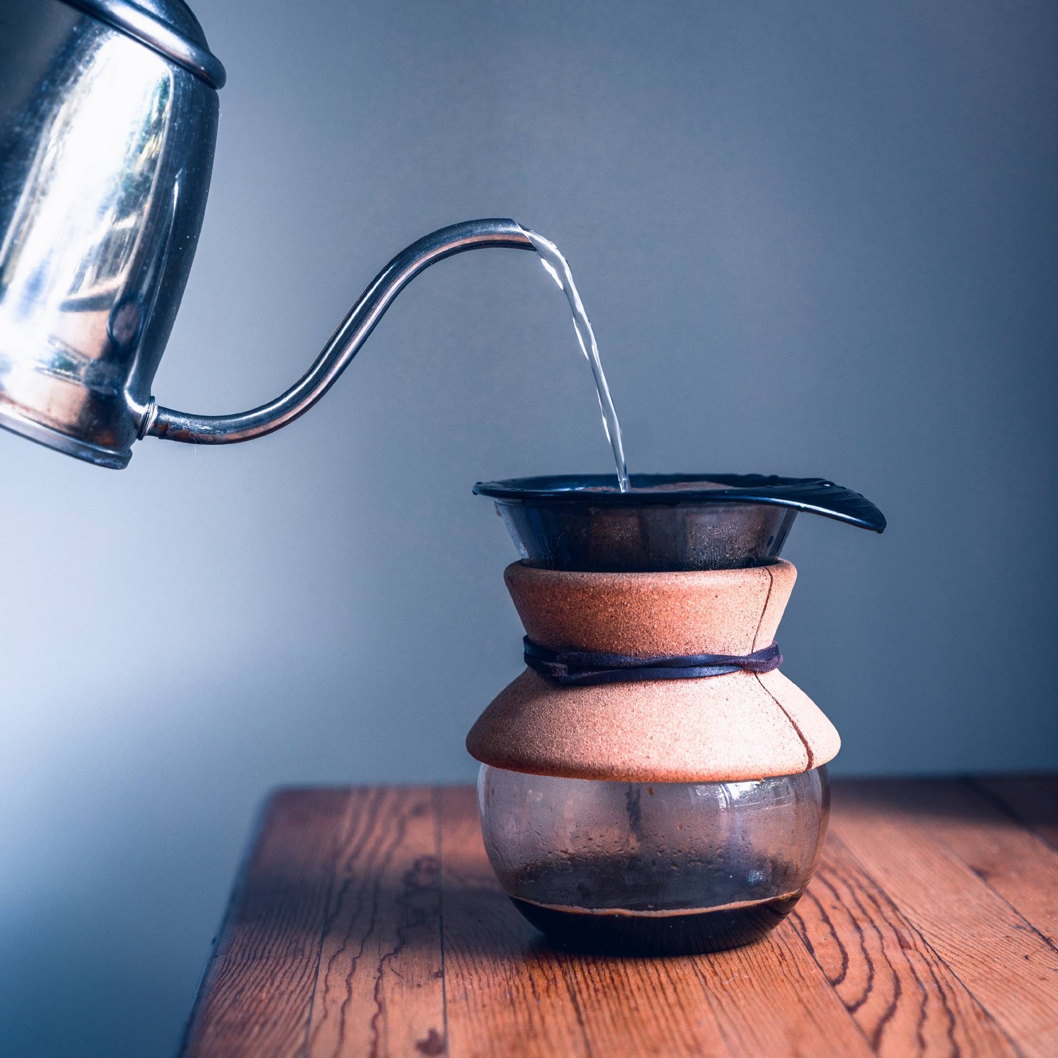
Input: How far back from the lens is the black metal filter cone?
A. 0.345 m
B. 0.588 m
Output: B. 0.588 m
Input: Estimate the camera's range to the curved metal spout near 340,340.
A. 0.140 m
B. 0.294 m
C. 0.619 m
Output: C. 0.619 m
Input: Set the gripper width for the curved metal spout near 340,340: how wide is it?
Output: 0.011 m
